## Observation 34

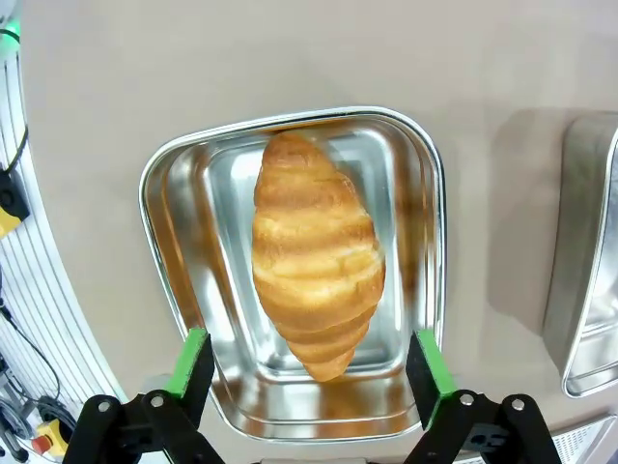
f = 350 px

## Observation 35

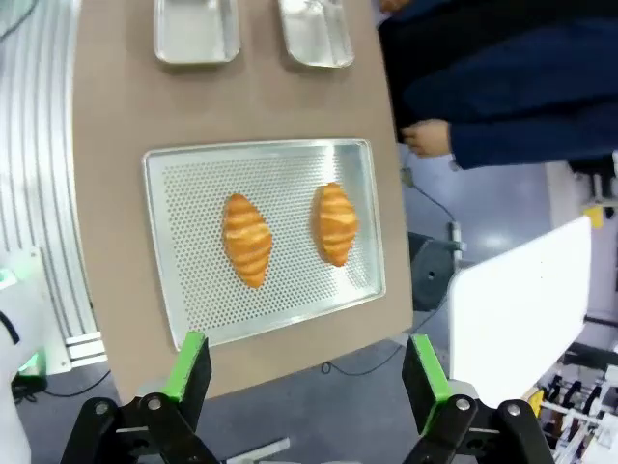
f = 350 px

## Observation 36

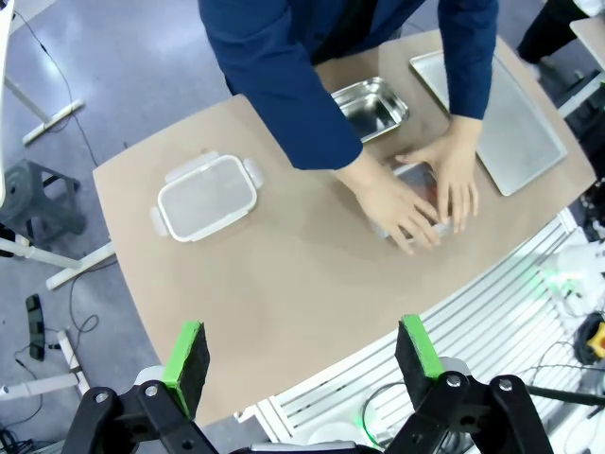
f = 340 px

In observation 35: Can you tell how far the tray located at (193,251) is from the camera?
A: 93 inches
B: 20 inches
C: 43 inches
B
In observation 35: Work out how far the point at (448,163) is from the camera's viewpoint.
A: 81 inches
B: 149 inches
A
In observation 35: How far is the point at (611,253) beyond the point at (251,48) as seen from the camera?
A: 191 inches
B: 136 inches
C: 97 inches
B
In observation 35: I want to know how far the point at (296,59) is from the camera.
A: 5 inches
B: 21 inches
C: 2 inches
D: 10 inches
B
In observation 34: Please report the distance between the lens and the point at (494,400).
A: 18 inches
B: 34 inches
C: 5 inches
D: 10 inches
D
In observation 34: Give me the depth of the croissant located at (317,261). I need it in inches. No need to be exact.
6 inches
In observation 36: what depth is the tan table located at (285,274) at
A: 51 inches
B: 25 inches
B
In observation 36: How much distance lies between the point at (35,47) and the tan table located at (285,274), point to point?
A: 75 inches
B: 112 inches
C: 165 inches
B
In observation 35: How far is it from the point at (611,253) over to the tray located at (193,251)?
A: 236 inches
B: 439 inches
A
